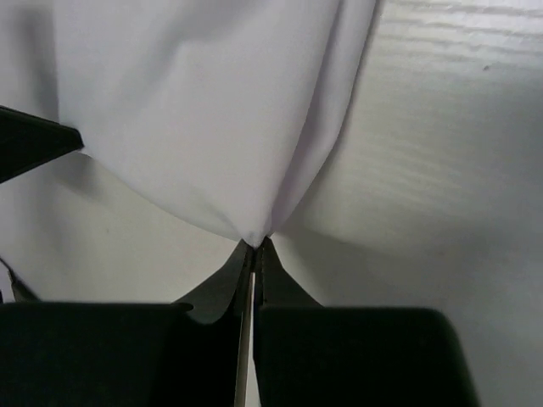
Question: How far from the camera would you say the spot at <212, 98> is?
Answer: The spot at <212, 98> sits 0.168 metres from the camera.

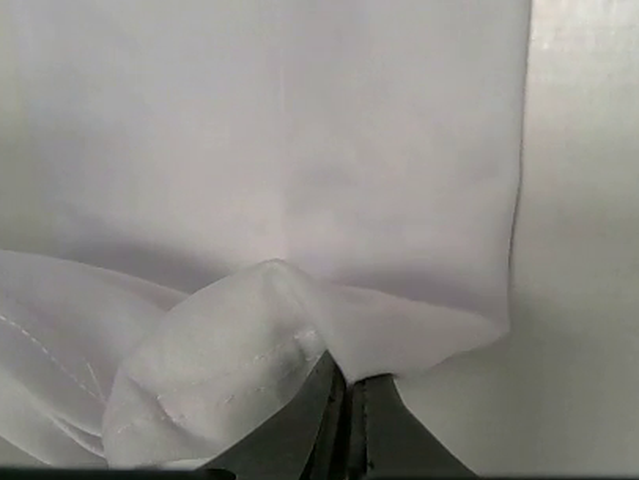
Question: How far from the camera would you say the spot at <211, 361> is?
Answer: The spot at <211, 361> sits 0.178 metres from the camera.

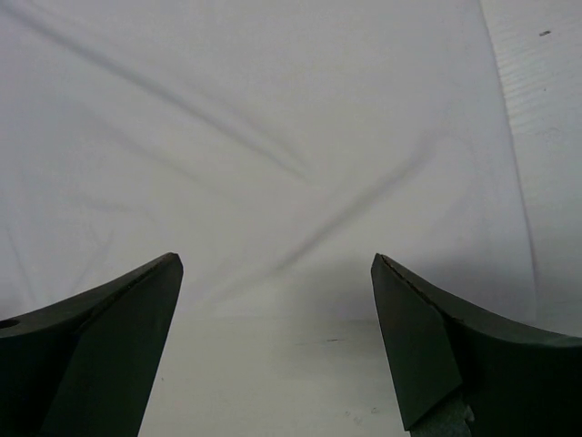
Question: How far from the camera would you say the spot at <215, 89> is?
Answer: The spot at <215, 89> sits 0.258 metres from the camera.

